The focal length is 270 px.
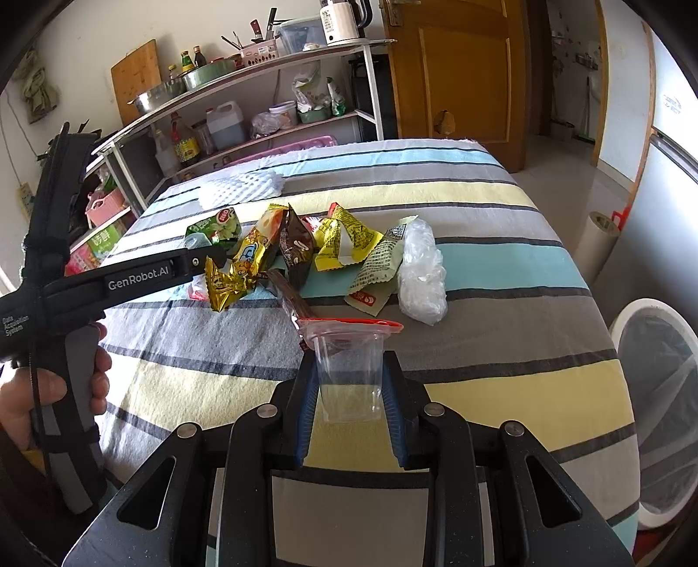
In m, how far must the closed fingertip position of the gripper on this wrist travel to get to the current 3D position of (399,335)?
0.03

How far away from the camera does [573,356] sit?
0.360 ft

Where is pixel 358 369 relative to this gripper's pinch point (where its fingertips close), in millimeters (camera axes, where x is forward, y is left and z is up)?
(-22, -4, 5)

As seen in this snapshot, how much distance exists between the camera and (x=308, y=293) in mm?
176

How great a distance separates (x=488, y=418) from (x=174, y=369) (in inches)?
7.48

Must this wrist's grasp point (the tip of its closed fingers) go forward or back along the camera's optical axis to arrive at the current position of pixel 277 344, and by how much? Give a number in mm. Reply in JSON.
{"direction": "forward", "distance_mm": 24}

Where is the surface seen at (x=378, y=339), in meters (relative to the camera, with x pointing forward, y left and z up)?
(0.106, -0.012, -0.019)

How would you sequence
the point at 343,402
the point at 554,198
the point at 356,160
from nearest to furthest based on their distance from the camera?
the point at 343,402 → the point at 356,160 → the point at 554,198

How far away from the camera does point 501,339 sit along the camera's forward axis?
0.13m

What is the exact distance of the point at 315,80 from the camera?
0.86 m

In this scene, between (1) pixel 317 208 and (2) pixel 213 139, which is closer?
(1) pixel 317 208

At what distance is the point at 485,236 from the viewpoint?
18.4 cm

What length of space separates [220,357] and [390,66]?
1.17 metres

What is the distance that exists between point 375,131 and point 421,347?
3.896 feet

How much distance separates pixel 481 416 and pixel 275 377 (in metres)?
0.11

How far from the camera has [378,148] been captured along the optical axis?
33.7 centimetres

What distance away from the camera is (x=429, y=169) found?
0.27 m

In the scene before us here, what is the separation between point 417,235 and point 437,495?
0.14 m

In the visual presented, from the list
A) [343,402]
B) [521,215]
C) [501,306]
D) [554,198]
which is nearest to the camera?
[343,402]

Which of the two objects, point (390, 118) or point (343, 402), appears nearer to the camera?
point (343, 402)

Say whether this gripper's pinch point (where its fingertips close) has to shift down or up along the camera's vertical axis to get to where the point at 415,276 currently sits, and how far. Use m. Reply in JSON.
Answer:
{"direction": "up", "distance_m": 0.045}

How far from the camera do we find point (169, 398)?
13.6cm

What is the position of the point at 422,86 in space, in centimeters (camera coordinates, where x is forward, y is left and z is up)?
(84.9, -31.6, 86.7)

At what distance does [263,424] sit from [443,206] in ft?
0.71

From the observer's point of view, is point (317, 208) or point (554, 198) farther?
point (554, 198)

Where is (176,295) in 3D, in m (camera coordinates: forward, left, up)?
(0.200, 0.148, -0.002)

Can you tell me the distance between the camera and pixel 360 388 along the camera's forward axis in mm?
110
